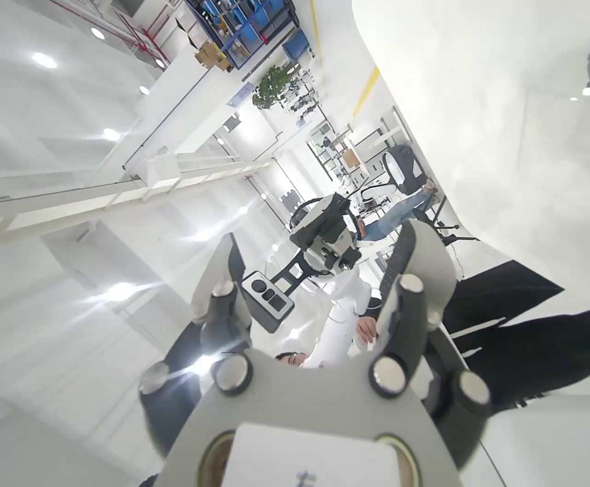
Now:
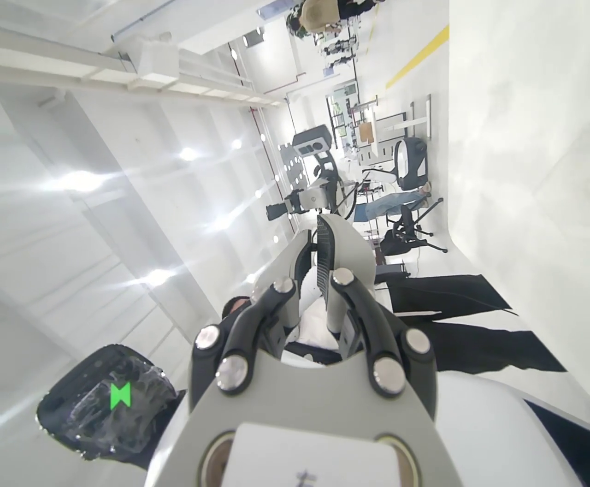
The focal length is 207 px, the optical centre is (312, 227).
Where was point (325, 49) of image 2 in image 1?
[291, 107]
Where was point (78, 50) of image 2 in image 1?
[97, 185]
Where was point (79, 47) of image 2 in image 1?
[99, 183]
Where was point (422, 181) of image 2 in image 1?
[422, 180]
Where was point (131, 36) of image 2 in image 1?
[137, 160]
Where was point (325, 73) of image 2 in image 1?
[298, 125]
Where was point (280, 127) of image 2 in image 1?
[275, 181]
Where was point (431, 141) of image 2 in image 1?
[413, 143]
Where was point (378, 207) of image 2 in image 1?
[390, 220]
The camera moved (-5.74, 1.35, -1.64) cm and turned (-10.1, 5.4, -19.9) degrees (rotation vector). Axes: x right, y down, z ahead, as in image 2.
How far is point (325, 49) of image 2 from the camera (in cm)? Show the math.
Same point in image 1: (291, 107)
Lens distortion: small
Without the rotation = (291, 107) rotated by (10.1, -5.4, 19.9) degrees = (322, 48)
Shift in x = 322 − 325 = -3 px, too small to triangulate
Depth ≈ 561.3 cm
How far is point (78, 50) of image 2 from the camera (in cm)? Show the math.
Same point in image 1: (97, 185)
Lens distortion: too large to triangulate
Depth ≈ 350.0 cm
